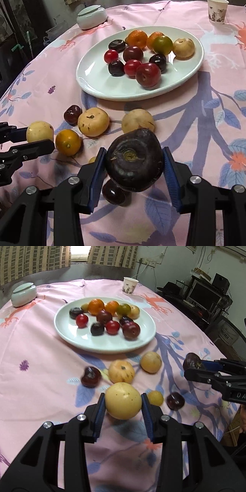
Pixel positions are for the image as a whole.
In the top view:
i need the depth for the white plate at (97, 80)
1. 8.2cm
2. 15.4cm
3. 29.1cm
3.
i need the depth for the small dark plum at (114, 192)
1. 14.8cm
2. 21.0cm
1.
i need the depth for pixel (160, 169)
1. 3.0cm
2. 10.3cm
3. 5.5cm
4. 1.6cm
2.
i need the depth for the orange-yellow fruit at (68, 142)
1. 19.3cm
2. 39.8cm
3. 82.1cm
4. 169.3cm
1.
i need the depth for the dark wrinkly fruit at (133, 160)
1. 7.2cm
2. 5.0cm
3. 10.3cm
3.
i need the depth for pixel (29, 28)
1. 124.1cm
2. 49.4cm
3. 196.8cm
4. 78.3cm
1.
